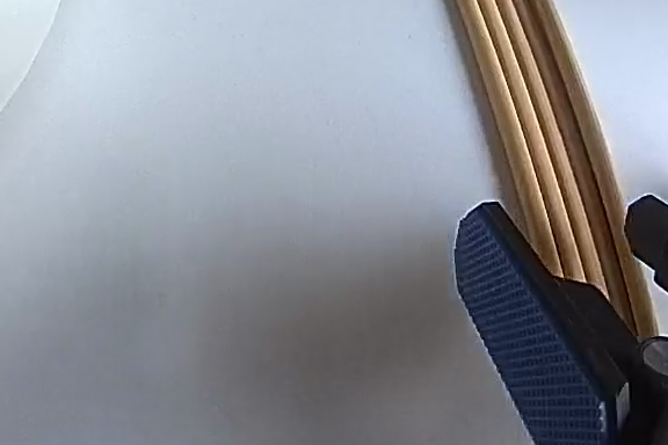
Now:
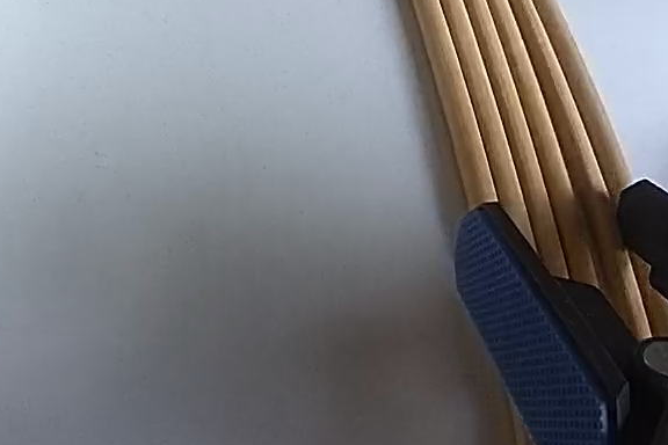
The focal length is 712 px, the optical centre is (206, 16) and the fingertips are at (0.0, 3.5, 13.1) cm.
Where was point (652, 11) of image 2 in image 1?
[646, 49]
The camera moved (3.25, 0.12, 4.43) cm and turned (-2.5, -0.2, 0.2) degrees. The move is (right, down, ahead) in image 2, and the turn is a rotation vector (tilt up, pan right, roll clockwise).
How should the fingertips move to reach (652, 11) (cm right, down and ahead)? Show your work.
Match in image 1: (646, 49)
Lens distortion: too large to triangulate
Depth by eye ≈ 18.8 cm
Right of the camera ≈ 13.7 cm
Down from the camera ≈ -0.2 cm
From the fingertips = (right, down, depth) − fingertips = (13.7, -0.2, 18.8) − (0.0, 3.5, 13.1) = (13.7, -3.7, 5.7) cm
Between the fingers? no
